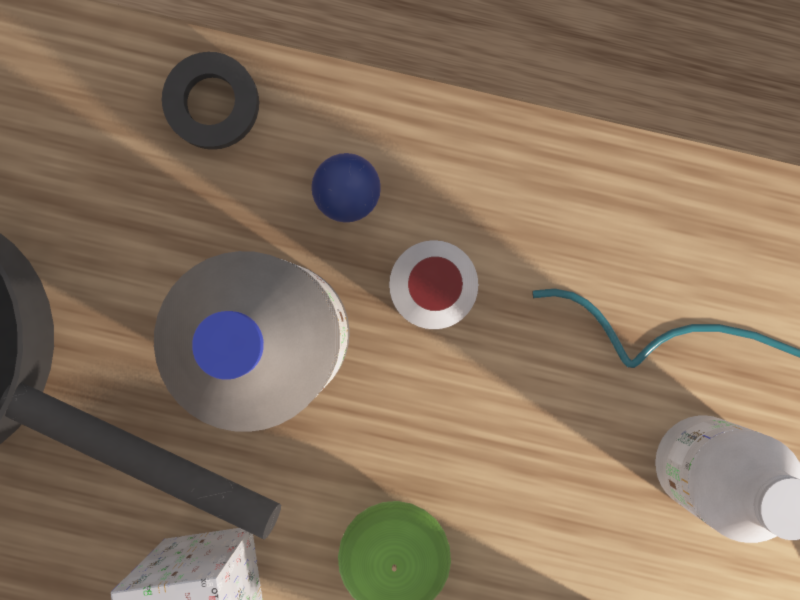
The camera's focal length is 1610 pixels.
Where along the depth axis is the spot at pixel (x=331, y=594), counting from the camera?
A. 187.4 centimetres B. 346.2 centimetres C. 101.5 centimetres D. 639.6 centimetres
C.
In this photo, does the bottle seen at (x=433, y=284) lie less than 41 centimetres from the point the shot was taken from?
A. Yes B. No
B.
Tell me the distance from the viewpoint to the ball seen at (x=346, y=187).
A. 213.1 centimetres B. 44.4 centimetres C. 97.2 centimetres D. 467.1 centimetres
C.
